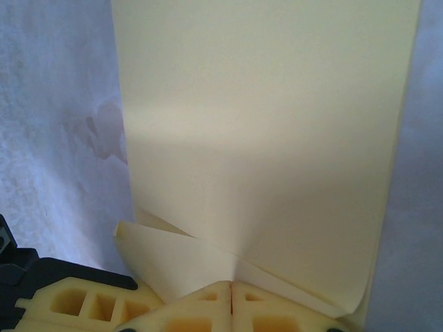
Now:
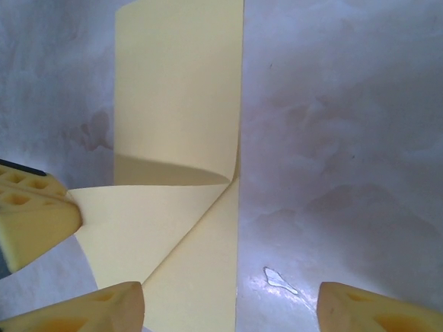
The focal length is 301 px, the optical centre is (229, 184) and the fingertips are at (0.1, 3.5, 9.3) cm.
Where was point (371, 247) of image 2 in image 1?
out of view
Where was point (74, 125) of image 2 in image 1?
[78, 116]
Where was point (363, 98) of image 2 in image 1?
out of view
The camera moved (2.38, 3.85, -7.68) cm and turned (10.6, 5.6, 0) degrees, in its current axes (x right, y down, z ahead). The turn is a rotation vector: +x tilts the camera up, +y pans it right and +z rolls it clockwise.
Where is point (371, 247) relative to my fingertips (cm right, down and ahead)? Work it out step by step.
In image 1: out of view, so can't triangulate
Depth by eye ≈ 10.1 cm
Right of the camera = (x − centre x) × depth / focal length = (371 − 229) × 10.1 / 301 = 4.8 cm
Down from the camera = (y − centre y) × depth / focal length = (247 − 184) × 10.1 / 301 = 2.1 cm
Offset = (right, down, depth) − fingertips = (4.8, 2.1, 10.1) − (0.1, 3.5, 9.3) = (4.7, -1.4, 0.8) cm
Between the fingers? maybe
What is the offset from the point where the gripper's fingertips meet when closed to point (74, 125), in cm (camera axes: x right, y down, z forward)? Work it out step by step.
In image 1: (78, 116)
Lens distortion: small
Corrected for the turn = (78, 116) rotated by (-10.6, -5.6, 0) degrees = (44, 171)
Disparity in y = 171 − 125 = 46 px
Pixels from centre = 171 − 184 = -13 px
Depth = (focal length × move down − pixels from centre × move ahead) / disparity = (301 × 3.85 − (-13) × (-7.68)) / 46 = (1158.85 − 99.84) / 46 = 1059.01 / 46 = 23.0 cm
Right of the camera = (x − centre x) × depth / focal length = (74 − 229) × 23.0 / 301 = -11.8 cm
Down from the camera = (y − centre y) × depth / focal length = (125 − 184) × 23.0 / 301 = -4.5 cm
Offset = (right, down, depth) − fingertips = (-11.8, -4.5, 23.0) − (0.1, 3.5, 9.3) = (-11.9, -8.0, 13.7) cm
Between the fingers? no
